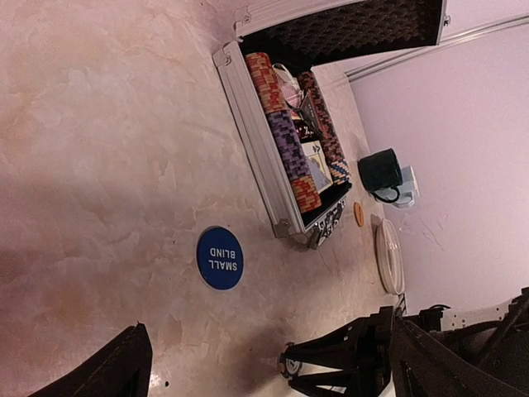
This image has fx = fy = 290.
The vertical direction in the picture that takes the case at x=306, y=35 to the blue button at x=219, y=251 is down.
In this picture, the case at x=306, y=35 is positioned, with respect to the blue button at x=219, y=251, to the right.
